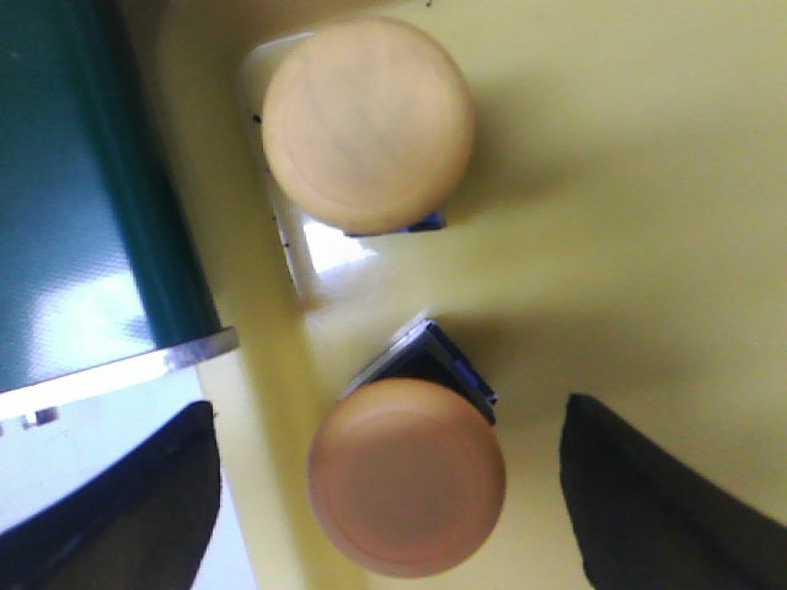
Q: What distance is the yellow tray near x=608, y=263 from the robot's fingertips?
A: Approximately 10.1 centimeters.
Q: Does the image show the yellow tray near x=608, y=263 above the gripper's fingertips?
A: Yes.
